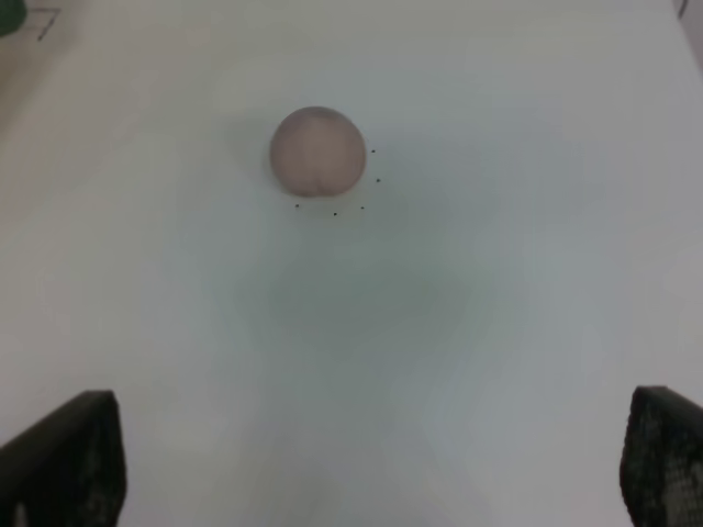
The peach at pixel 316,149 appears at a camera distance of 17.6 inches.
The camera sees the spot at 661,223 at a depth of 18.4 inches.
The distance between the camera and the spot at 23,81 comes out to 22.7 inches.
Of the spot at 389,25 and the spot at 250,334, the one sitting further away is the spot at 389,25.
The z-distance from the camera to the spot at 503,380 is 15.6 inches.
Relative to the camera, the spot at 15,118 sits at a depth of 21.6 inches.
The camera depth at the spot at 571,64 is 22.8 inches.
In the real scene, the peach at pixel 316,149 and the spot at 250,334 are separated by 5.1 inches, point to point.
